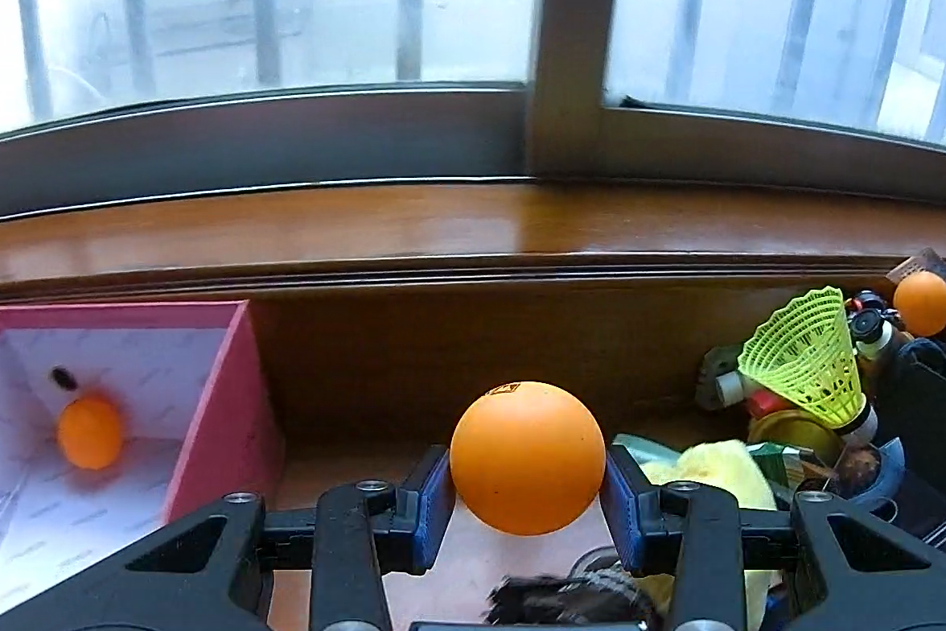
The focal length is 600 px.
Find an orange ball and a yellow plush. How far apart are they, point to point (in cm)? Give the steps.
Orange ball: pixel (528, 452), depth ≈ 12.9 cm
Yellow plush: pixel (725, 463), depth ≈ 23.3 cm
Offset across the image ≈ 8.6 cm
Depth offset = 23.3 - 12.9 = 10.4 cm
Straight-line distance = √(offset across the image² + depth offset²) = √(8.6² + 10.4²) = 13.5 cm
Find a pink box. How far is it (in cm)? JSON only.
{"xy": [179, 383], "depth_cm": 26.6}
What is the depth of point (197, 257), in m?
0.273
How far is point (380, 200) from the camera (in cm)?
33.3
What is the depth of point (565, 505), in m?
0.130
